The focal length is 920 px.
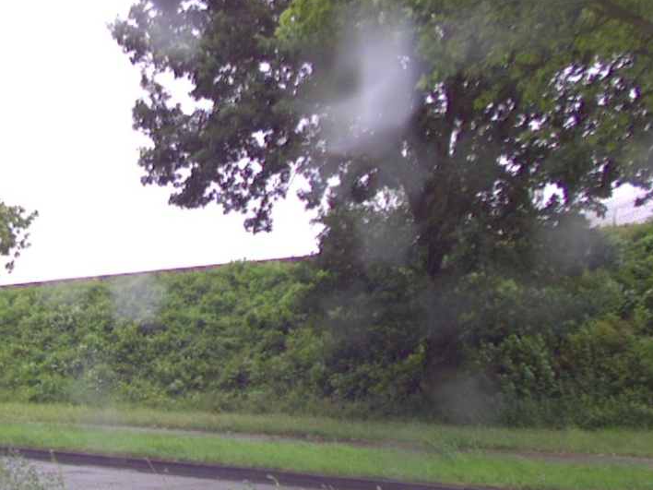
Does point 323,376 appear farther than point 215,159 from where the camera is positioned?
Yes

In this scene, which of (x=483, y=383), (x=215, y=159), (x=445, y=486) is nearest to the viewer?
(x=445, y=486)

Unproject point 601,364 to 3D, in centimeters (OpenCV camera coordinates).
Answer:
(683, 307, 2578)

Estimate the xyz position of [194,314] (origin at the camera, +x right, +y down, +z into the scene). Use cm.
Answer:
(-506, 254, 3557)

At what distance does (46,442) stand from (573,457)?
955 cm

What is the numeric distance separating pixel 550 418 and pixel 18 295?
29.1 meters

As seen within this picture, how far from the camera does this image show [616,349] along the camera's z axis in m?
26.2

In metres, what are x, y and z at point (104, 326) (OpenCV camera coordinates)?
(-8.90, 3.13, 36.62)

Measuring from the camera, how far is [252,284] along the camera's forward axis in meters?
36.5

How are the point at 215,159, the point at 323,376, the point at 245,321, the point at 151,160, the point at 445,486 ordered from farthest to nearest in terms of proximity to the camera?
1. the point at 245,321
2. the point at 323,376
3. the point at 151,160
4. the point at 215,159
5. the point at 445,486

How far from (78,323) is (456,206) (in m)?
18.3

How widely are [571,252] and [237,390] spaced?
12314 mm

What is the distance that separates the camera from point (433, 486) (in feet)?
40.6

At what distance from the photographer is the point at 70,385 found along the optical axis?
32.8 metres

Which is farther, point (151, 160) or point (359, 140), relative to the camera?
point (151, 160)

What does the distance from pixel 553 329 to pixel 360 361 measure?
5.56 m

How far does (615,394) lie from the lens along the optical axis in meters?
24.8

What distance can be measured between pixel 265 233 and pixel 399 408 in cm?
617

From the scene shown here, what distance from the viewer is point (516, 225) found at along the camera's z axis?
2174 centimetres

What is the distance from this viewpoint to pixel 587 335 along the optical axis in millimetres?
26276

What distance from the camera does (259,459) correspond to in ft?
47.1

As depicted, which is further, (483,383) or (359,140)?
(483,383)

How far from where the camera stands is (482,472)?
13.7 metres
